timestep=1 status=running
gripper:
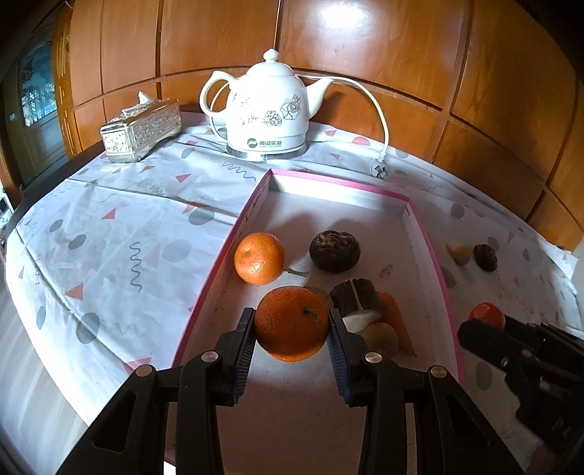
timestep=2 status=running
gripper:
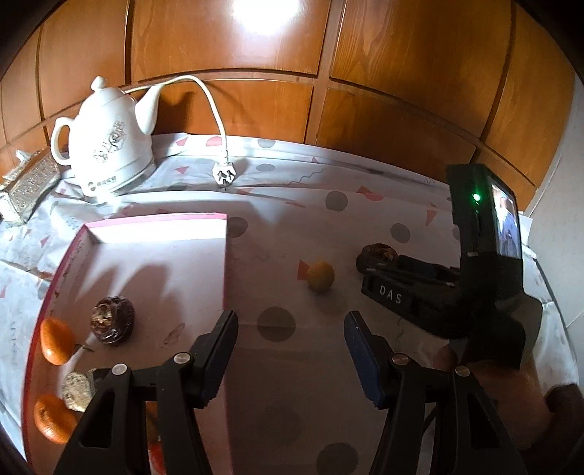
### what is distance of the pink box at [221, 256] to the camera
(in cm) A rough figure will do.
Roughly 21 cm.

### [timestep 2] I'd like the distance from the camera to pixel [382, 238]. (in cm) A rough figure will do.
About 28 cm.

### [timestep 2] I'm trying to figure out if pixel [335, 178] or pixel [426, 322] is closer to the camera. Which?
Pixel [426, 322] is closest.

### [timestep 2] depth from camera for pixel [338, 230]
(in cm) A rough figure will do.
27 cm from the camera.

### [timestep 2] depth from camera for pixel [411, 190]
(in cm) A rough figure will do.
About 36 cm.

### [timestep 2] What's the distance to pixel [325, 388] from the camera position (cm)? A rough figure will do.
Roughly 14 cm from the viewpoint.

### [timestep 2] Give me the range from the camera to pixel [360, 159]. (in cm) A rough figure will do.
That's 39 cm.

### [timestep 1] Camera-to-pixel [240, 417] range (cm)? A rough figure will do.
Roughly 11 cm.

